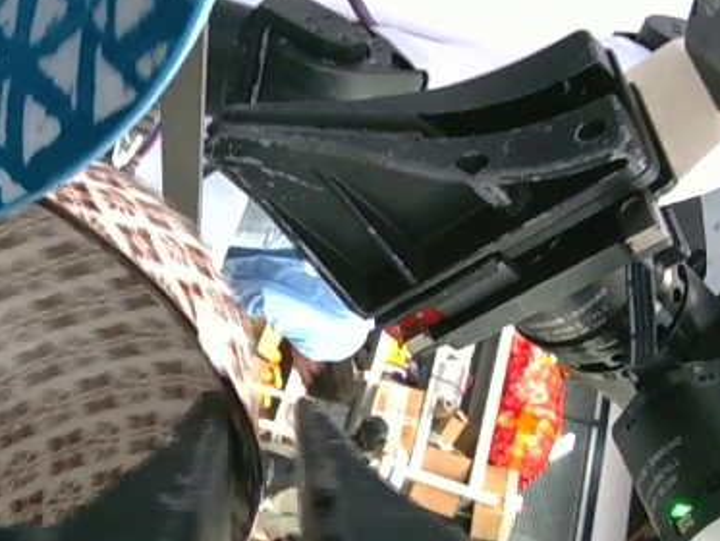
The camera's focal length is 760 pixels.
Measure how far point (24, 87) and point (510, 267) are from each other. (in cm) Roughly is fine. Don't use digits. eighteen centimetres
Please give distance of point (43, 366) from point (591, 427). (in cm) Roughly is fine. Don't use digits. four hundred forty-three centimetres
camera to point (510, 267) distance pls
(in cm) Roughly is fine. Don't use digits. twenty-five centimetres
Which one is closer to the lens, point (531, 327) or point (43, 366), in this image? point (43, 366)
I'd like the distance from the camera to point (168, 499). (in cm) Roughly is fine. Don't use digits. eight centimetres
